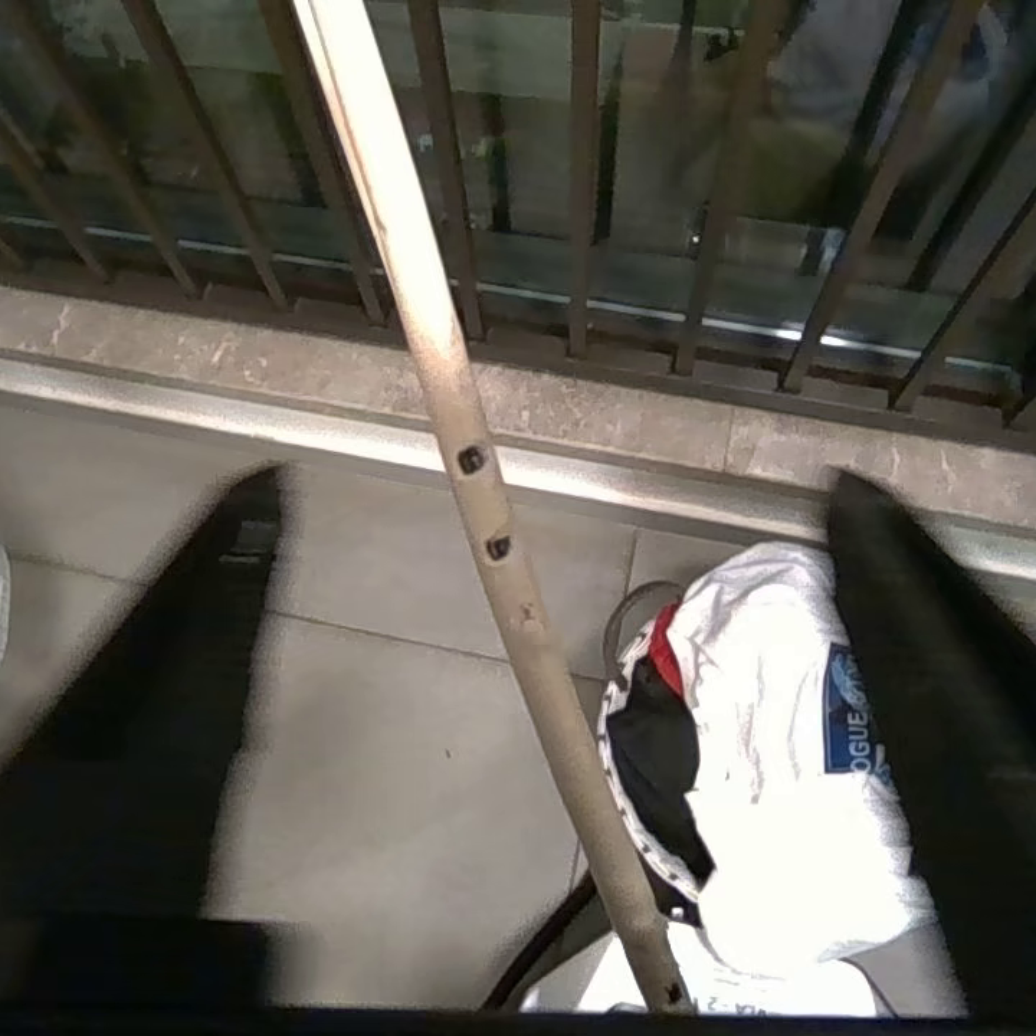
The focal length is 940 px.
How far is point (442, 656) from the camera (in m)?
1.385
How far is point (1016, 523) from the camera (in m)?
1.097
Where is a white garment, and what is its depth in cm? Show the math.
Pixel: (813, 894)
Opposite edges: (714, 570), (829, 959)
Size in pixels = √((829 − 714)² + (959 − 570)²) = 406 px
True size ≈ 39.9 cm
Depth = focal length × true size / size in pixels = 940 × 39.9 / 406 = 92.4 cm
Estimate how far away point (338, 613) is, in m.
1.421
